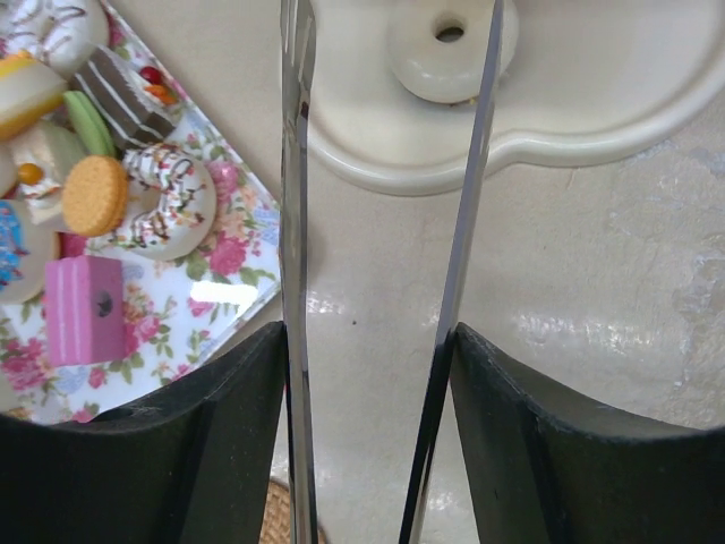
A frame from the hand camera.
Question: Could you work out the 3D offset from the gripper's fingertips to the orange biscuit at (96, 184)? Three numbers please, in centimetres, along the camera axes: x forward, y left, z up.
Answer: [10.0, 15.4, 7.1]

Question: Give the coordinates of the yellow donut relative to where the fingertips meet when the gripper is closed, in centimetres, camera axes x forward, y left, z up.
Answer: [10.7, 19.7, 12.8]

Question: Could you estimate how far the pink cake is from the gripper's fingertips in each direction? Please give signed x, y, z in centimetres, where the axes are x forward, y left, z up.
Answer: [11.5, 17.1, 1.4]

